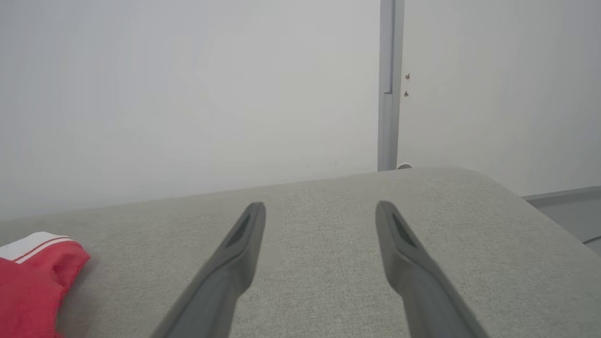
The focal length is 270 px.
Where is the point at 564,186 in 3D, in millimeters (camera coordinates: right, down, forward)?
(800, 55, 768)

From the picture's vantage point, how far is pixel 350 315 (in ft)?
0.752

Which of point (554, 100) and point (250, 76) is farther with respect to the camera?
point (554, 100)

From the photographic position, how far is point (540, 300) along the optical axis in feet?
0.728

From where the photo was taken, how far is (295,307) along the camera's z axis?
241 mm

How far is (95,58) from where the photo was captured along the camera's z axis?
1.660ft

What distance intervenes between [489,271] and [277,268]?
209 mm

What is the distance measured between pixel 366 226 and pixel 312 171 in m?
0.327

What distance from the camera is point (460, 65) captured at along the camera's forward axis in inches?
23.47

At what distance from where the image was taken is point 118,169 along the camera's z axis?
605 millimetres

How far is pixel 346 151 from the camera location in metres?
0.632

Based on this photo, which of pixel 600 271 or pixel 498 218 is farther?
pixel 498 218

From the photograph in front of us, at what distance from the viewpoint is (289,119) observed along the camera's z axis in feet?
1.934

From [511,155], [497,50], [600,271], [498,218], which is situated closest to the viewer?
[600,271]

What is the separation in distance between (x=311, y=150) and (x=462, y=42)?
41.5 cm

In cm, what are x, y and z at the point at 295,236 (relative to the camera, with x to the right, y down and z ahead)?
(-0.6, 8.0, 32.5)

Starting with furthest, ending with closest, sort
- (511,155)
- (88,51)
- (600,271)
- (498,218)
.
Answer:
(511,155) > (88,51) > (498,218) > (600,271)

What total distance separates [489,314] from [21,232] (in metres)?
0.619

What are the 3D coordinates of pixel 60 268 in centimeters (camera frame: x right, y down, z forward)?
(-23.2, 9.7, 26.8)

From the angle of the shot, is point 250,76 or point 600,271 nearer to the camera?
point 600,271

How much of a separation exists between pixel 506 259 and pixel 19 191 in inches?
35.59

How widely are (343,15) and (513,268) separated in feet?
1.587

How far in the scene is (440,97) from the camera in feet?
2.048
